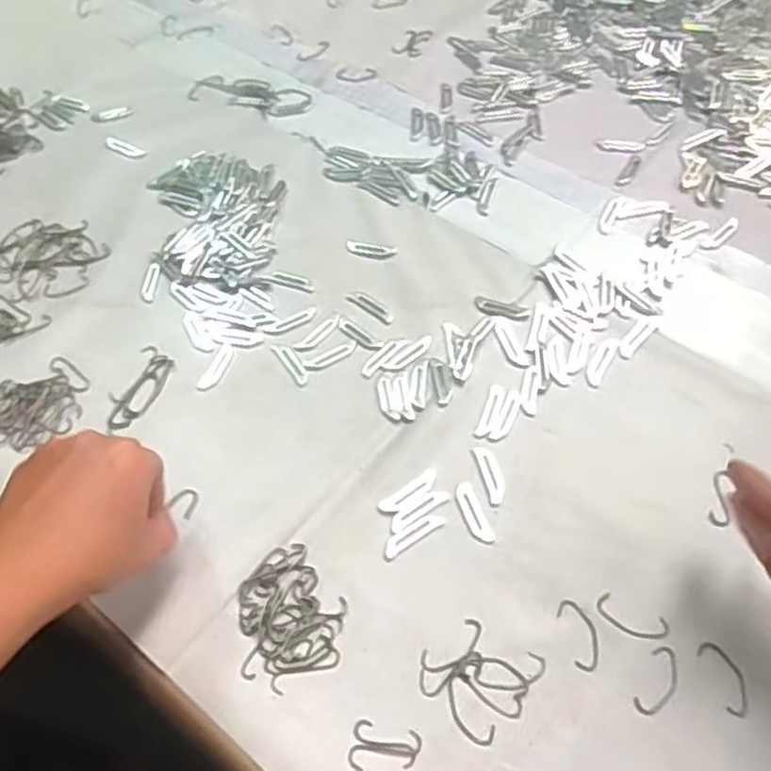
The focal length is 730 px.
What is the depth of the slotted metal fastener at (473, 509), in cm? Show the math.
Edges: (459, 484), (487, 544)
Real size ≈ 4.1 cm
Size in pixels = √((487 − 459)² + (544 − 484)²) = 66 px
Depth = focal length × real size / size in pixels = 730 × 4.1 / 66 = 45.3 cm
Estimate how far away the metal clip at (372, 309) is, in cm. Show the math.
Edges: (350, 294), (392, 321)
Real size ≈ 3.8 cm
Size in pixels = √((392 − 350)² + (321 − 294)²) = 50 px
Depth = focal length × real size / size in pixels = 730 × 3.8 / 50 = 55.5 cm
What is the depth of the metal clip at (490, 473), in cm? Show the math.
Edges: (477, 446), (498, 506)
Real size ≈ 4.1 cm
Size in pixels = √((498 − 477)² + (506 − 446)²) = 64 px
Depth = focal length × real size / size in pixels = 730 × 4.1 / 64 = 46.8 cm
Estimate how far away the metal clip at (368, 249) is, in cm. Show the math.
Edges: (345, 247), (396, 254)
Real size ≈ 4.1 cm
Size in pixels = √((396 − 345)² + (254 − 247)²) = 51 px
Depth = focal length × real size / size in pixels = 730 × 4.1 / 51 = 58.7 cm
